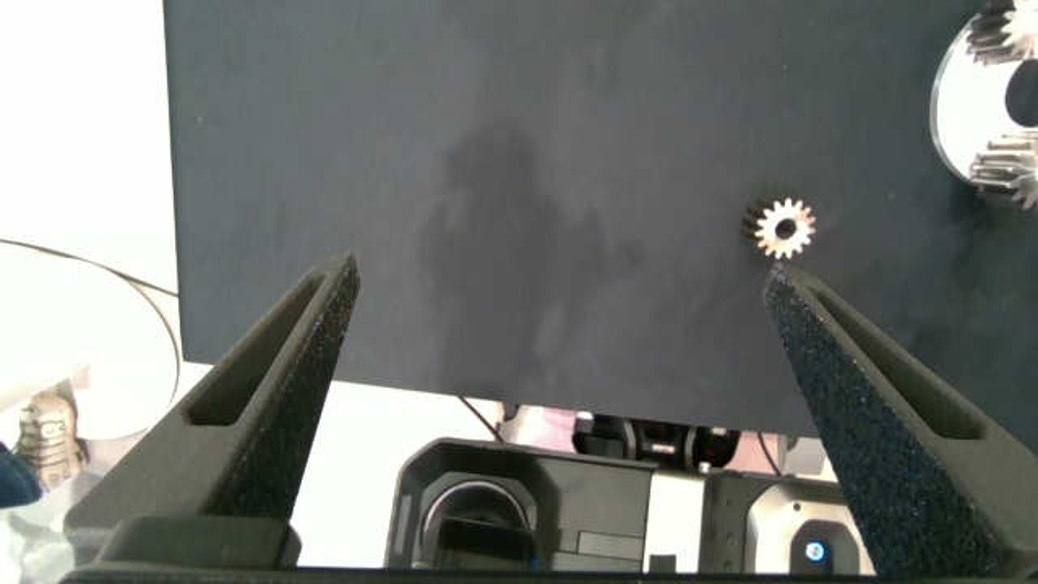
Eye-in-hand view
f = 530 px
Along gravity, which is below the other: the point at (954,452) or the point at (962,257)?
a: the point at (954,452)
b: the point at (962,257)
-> b: the point at (962,257)
